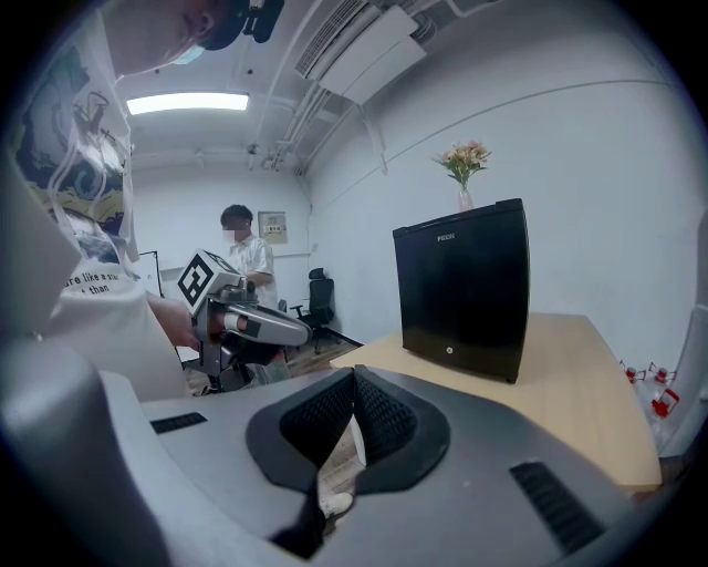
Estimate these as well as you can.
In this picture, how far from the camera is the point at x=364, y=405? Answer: Looks like 9 cm.
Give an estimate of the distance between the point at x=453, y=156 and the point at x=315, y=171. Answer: Roughly 278 cm in a straight line.
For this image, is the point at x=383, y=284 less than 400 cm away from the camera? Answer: yes
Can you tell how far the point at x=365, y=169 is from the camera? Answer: Roughly 170 cm from the viewpoint.
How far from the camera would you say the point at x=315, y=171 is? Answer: Around 256 cm.
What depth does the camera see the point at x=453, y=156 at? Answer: About 48 cm from the camera.
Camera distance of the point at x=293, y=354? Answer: The point at x=293, y=354 sits about 223 cm away.
